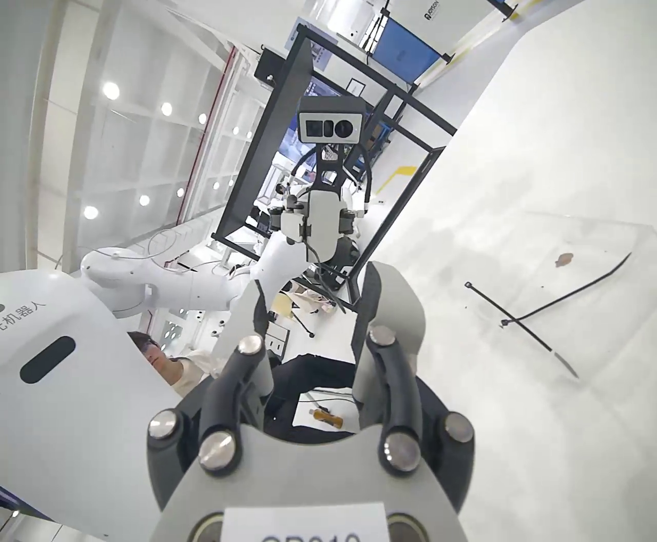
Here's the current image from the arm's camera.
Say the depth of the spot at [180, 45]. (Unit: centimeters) The spot at [180, 45] sits about 225.2 centimeters away.
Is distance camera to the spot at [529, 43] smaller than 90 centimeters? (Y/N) Y
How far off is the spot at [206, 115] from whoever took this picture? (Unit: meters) The depth is 3.136 meters.
